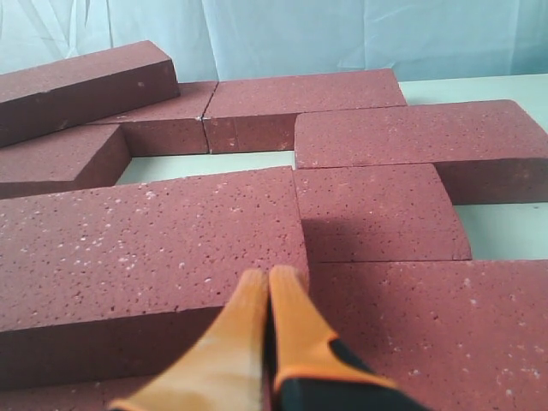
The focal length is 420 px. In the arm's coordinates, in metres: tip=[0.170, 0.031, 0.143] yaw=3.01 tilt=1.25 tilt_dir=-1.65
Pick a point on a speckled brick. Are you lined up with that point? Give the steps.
Speckled brick: at (454, 329)
Going straight down, the gripper lands: below the image
Error right in the image ~ 0.089 m
Error up in the image ~ 0.064 m
Image right, in the arm's axes = (cos(yaw), sin(yaw)) = (cos(3.01), sin(3.01)) = (-0.991, 0.131)
Image up, in the arm's axes = (-sin(yaw), cos(yaw)) = (-0.131, -0.991)
Move = error right * image right + error up * image up = 0.089 * (-0.991, 0.131) + 0.064 * (-0.131, -0.991) = (-0.097, -0.052) m
Goal = tip + move = (0.170, 0.031) + (-0.097, -0.052) = (0.073, -0.021) m
Distance to move = sqrt((-0.097)**2 + (-0.052)**2) = 0.110 m
Lined up (within 0.02 m)? 0.110 >= 0.02, so no
